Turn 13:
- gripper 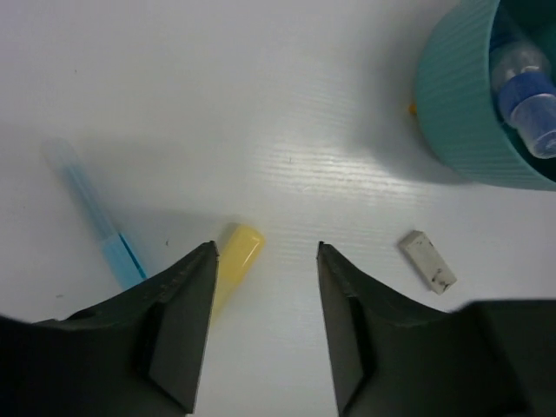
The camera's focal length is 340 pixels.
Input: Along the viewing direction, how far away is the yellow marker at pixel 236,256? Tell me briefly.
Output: Maybe 24.8 cm.
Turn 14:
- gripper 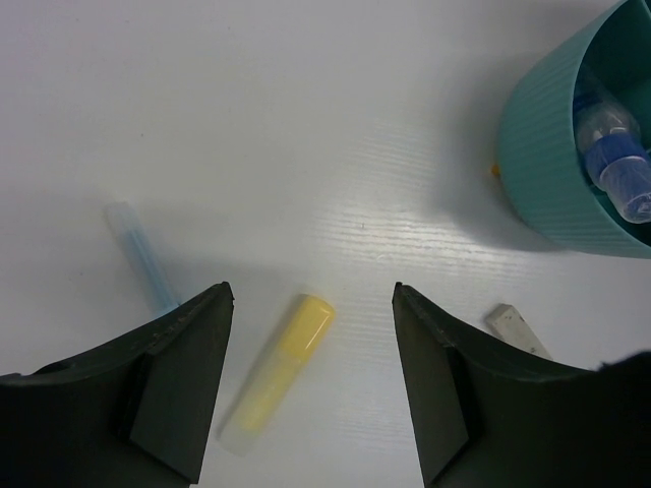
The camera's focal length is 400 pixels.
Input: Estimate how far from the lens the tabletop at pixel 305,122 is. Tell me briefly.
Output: Roughly 27.8 cm.
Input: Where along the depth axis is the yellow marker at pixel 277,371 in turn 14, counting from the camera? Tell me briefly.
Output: Maybe 26.4 cm.
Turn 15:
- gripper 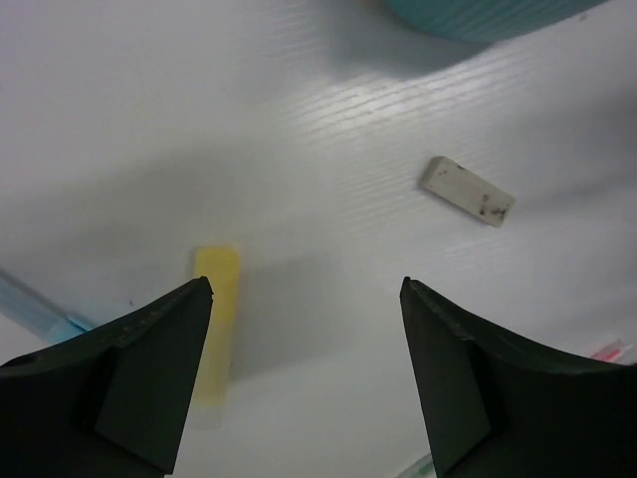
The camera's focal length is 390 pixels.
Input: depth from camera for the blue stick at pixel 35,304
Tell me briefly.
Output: Roughly 21.7 cm.
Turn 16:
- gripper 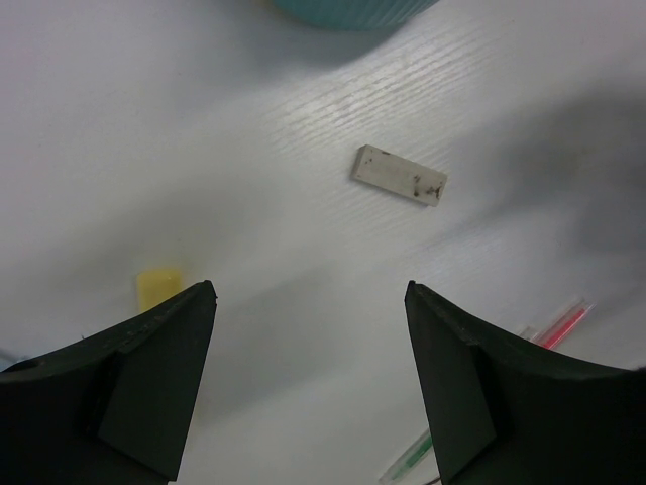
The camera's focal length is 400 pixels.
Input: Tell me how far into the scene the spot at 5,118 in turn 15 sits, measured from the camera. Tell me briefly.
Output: Looks like 20.0 cm.
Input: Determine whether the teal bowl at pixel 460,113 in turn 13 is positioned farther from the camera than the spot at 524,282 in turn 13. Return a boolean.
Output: False
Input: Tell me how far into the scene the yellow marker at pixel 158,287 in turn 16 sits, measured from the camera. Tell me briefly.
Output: 22.0 cm or so.
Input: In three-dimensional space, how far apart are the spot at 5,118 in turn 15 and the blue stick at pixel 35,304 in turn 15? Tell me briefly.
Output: I get 10.1 cm.
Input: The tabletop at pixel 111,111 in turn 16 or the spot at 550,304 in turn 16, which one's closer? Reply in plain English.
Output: The tabletop at pixel 111,111 in turn 16, by the look of it.
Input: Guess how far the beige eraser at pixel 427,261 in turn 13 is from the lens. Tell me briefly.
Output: 27.9 cm or so.
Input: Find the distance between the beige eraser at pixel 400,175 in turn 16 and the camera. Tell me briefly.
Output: I'd estimate 23.3 cm.
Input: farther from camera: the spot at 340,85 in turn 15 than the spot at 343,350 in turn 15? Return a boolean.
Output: False
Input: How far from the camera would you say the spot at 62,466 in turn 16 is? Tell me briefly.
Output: Close to 6.8 cm.
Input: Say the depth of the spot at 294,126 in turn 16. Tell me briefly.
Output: Close to 22.7 cm.
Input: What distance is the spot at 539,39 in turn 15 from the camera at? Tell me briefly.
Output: Somewhere near 22.1 cm.
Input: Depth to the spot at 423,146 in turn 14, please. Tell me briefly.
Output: Around 28.7 cm.
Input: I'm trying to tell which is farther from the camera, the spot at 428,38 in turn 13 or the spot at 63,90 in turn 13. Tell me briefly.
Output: the spot at 428,38 in turn 13
